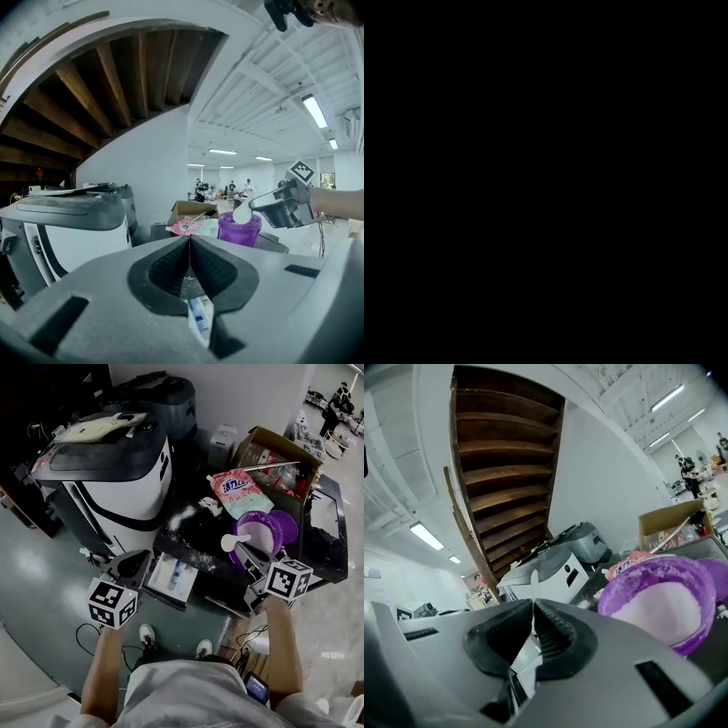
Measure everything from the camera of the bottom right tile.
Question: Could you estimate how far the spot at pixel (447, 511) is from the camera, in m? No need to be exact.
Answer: It's 1.49 m away.

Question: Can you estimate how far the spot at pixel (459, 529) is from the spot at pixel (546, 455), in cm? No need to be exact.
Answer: roughly 166 cm

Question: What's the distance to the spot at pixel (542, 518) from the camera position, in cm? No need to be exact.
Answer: 194 cm.

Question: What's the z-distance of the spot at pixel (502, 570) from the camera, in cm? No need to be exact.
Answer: Close to 183 cm.

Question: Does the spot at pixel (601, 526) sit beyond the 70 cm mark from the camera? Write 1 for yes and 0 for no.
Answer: 1

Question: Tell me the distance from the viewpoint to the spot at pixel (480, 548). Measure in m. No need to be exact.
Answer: Looks like 1.20 m.

